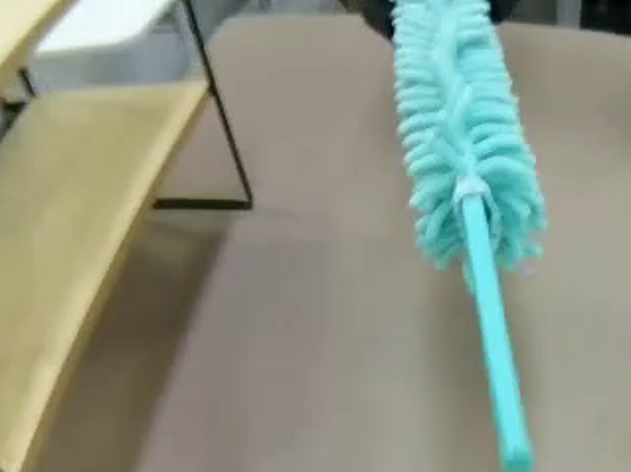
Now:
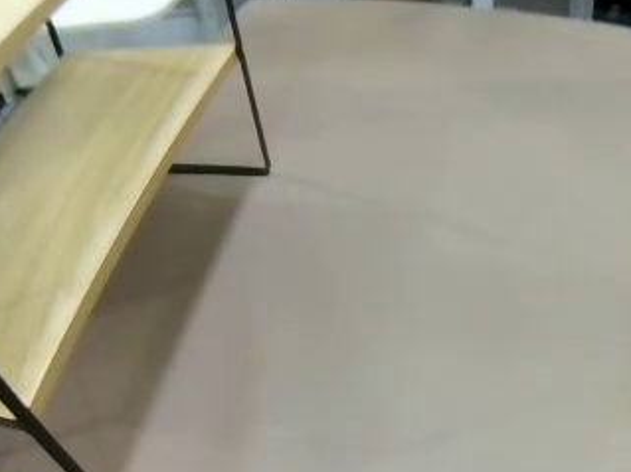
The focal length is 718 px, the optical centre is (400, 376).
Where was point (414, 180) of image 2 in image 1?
[400, 209]
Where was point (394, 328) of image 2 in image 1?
[383, 369]
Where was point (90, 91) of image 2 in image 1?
[65, 135]
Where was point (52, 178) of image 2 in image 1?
[29, 232]
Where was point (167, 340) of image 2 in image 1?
[155, 386]
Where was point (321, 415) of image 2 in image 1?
[311, 462]
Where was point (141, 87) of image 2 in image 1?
[116, 130]
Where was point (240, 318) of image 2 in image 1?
[227, 362]
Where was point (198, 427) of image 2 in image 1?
out of view
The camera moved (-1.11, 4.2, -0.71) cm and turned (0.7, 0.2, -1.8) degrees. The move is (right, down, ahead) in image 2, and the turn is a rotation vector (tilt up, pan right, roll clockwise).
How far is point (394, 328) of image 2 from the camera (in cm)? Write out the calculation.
In image 1: (383, 369)
Lens distortion: small
Without the rotation = (383, 369) rotated by (-0.7, -0.2, 1.8) degrees = (381, 377)
Disparity in y = 377 − 328 = 49 px
Pixels from centre = 377 − 376 = 1 px
Depth = (focal length × move down − pixels from centre × move ahead) / disparity = (718 × 4.2 − 1 × (-0.71)) / 49 = (3015.6 − (-0.71)) / 49 = 3016.31 / 49 = 61.6 cm
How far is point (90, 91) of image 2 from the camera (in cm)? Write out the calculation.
In image 1: (65, 135)
Lens distortion: too large to triangulate
Depth by eye ≈ 58.2 cm
